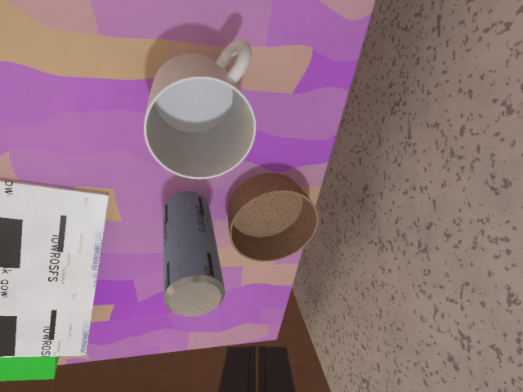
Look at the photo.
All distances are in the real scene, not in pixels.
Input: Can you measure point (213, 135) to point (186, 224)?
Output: 0.091 m
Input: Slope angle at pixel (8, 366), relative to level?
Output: 0 degrees
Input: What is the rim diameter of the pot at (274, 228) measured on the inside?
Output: 0.099 m
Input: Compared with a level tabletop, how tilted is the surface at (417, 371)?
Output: 90 degrees
